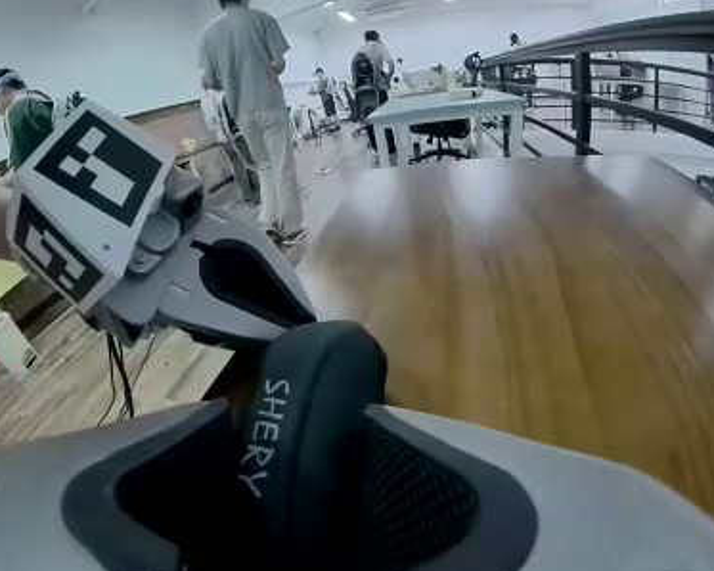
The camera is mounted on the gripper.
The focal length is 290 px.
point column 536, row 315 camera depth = 199 millimeters
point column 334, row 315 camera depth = 235 millimeters
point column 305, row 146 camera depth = 4998 millimeters
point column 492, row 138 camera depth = 2539 millimeters
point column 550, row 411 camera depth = 142 millimeters
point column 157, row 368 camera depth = 1130 millimeters
